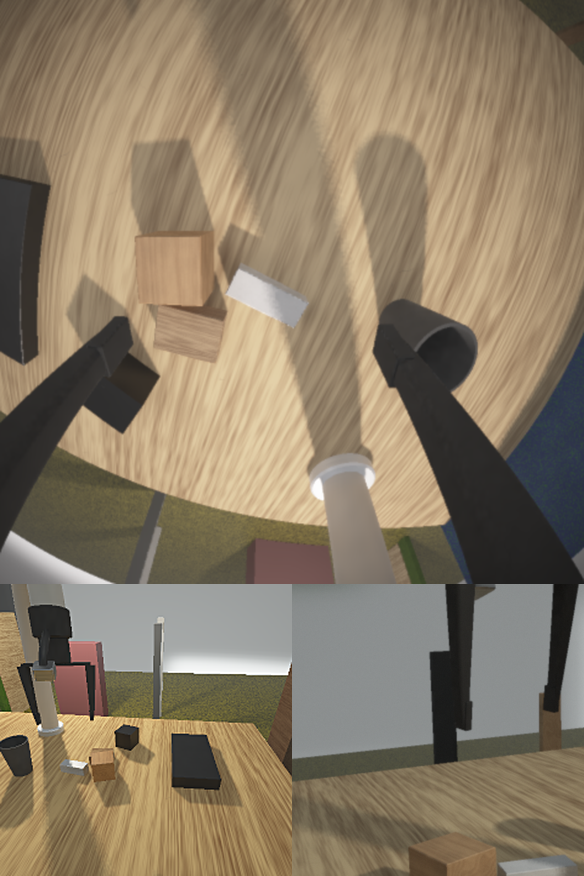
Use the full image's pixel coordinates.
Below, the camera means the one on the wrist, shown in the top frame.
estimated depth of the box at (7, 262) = 8 inches.
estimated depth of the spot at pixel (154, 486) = 14 inches.
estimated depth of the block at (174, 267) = 8 inches.
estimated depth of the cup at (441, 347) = 10 inches.
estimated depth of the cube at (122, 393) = 9 inches.
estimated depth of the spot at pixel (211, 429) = 13 inches.
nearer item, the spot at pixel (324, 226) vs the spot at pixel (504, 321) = The spot at pixel (324, 226).
